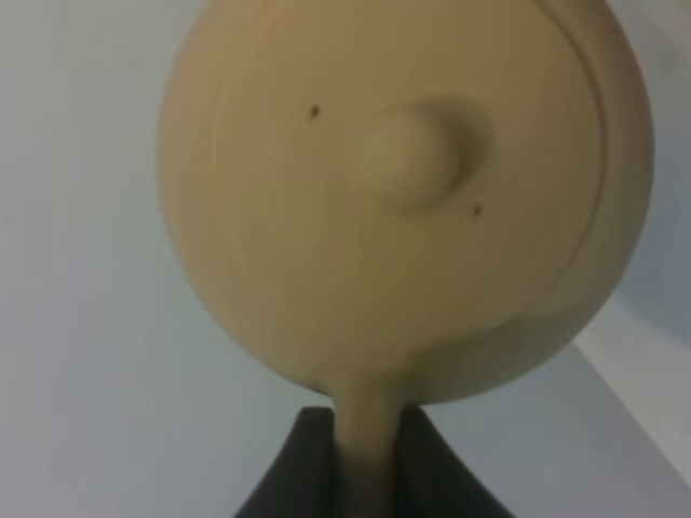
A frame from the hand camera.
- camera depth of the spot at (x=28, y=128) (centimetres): 30.0
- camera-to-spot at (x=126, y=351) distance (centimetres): 30.5
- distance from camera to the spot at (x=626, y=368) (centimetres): 25.0
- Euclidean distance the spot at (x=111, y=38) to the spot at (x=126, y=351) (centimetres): 14.1
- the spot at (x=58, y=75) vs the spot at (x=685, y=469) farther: spot at (x=58, y=75)
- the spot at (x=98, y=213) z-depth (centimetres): 30.0
